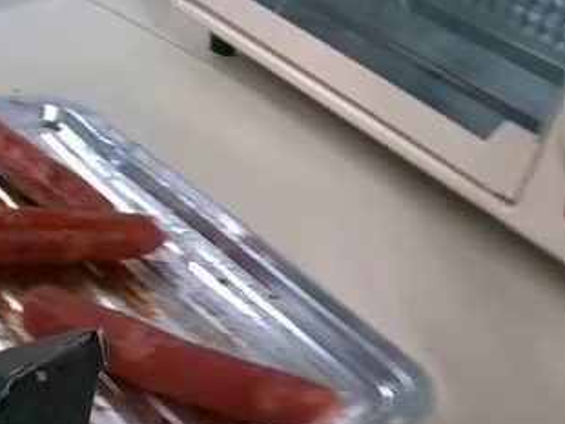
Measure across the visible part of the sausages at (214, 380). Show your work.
True size ~ 9.2 cm
Edge pixels: (24, 311), (331, 422)
Size in the image = sqrt((331 - 24)**2 + (422 - 311)**2) = 326 px
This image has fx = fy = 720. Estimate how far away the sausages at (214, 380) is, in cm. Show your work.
Distance from the camera = focal length * true size / size in the image = 720 * 9.2 / 326 = 20.3 cm
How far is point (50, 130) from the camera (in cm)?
31.0
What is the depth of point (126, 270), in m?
0.249
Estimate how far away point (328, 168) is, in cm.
36.8
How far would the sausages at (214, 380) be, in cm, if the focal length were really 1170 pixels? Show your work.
Distance from the camera = focal length * true size / size in the image = 1170 * 9.2 / 326 = 33.0 cm
